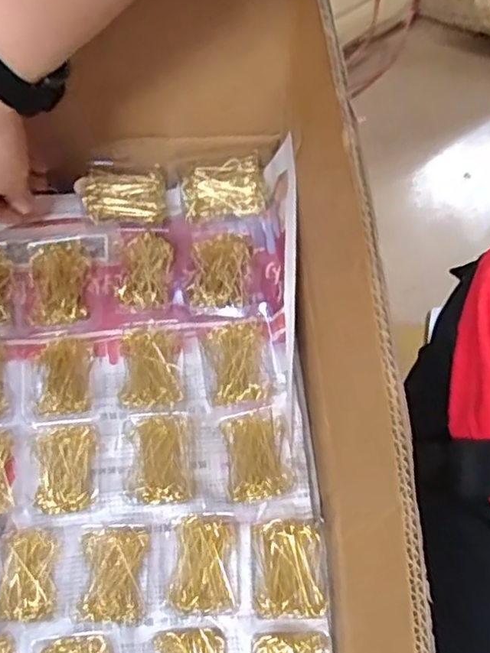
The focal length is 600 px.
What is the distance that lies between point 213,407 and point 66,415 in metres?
0.119

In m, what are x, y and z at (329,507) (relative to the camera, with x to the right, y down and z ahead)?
(0.065, 0.142, 0.448)

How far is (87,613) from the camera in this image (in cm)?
38.7

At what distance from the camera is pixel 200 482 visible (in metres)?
0.474

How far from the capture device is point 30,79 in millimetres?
406

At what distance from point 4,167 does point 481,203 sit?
97.4 centimetres

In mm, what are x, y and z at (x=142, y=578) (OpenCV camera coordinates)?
(-79, 194, 424)

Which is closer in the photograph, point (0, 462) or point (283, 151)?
point (0, 462)

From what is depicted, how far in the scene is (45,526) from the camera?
446mm

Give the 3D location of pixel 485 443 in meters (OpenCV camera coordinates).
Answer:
(0.135, 0.070, 0.345)

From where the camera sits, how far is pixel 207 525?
427mm

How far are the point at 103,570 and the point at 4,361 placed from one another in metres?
0.210

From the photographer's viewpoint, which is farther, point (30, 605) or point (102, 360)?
point (102, 360)

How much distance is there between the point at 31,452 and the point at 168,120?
0.992 feet

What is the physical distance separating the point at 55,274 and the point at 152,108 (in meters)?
0.157

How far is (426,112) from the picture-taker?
53.90 inches

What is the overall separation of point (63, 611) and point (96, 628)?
0.032 m

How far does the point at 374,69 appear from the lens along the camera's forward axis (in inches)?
56.58

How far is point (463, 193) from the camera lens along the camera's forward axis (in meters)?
1.284

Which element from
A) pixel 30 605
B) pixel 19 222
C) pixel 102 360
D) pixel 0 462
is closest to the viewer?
pixel 30 605

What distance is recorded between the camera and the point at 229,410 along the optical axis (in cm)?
49.5

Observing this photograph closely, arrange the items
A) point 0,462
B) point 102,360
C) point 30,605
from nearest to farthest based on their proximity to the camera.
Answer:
point 30,605, point 0,462, point 102,360
